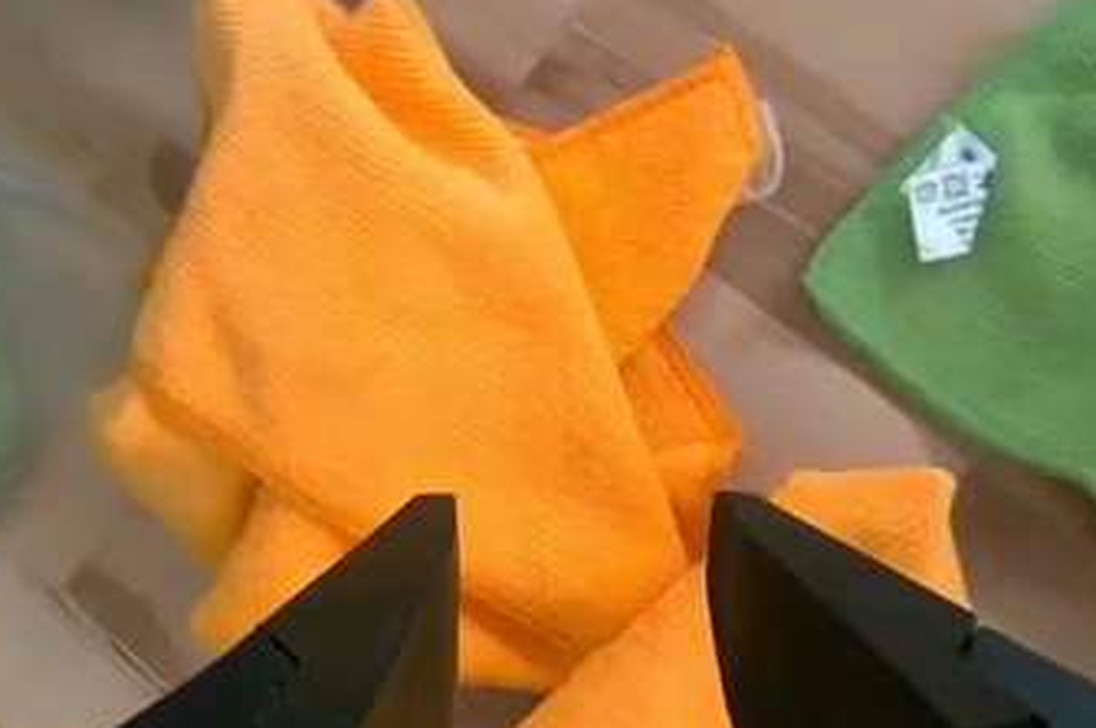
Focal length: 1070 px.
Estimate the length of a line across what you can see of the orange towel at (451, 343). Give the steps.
Real size ~ 13.3 cm
Edges: (152, 287), (713, 392)
Apparent size = sqrt((713 - 152)**2 + (392 - 287)**2) = 571 px
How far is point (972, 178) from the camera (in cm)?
24.5
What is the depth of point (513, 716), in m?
0.274
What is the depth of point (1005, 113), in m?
0.247
